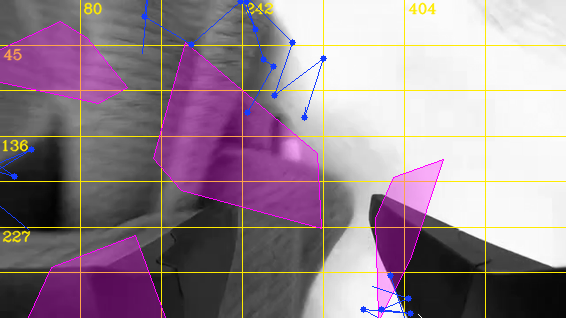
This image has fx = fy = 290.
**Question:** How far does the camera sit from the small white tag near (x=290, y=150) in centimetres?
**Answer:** approximately 15.3cm

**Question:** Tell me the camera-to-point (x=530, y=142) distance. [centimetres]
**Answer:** approximately 12.3cm

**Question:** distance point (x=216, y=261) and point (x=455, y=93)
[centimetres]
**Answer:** approximately 12.3cm

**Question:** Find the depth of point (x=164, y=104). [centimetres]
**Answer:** approximately 14.2cm

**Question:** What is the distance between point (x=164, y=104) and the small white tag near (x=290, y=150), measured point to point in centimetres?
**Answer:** approximately 6.8cm

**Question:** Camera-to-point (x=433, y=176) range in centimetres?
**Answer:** approximately 13.5cm

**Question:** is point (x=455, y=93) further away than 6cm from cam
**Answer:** yes

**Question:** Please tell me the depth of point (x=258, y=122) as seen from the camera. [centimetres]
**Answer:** approximately 15.0cm

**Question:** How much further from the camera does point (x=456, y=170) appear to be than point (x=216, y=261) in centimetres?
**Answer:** approximately 5.4cm

